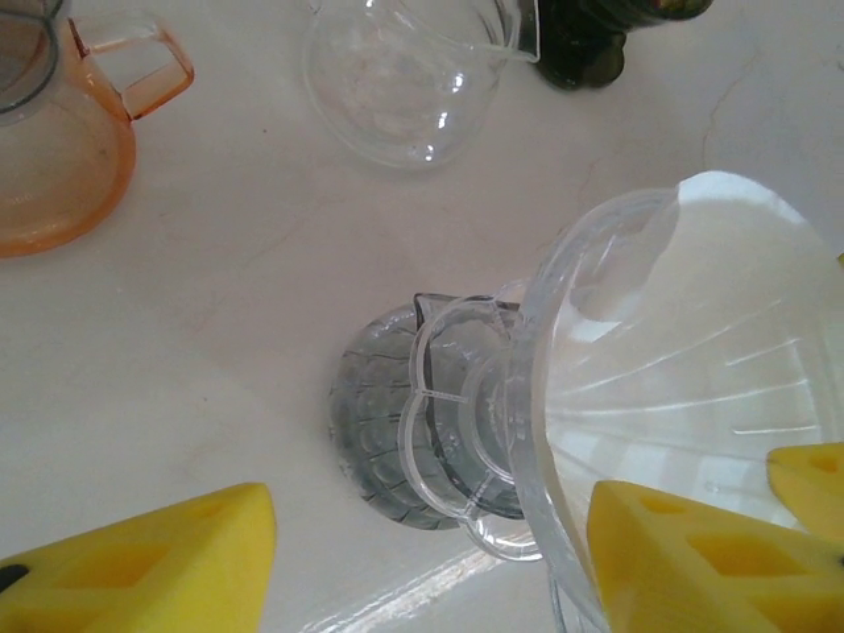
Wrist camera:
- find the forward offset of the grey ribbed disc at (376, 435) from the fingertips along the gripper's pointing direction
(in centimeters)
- Approx. 10.6 cm.
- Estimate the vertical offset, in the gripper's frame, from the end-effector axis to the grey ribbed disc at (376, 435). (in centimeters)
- Down 6.9 cm.
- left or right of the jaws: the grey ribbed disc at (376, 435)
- Left.
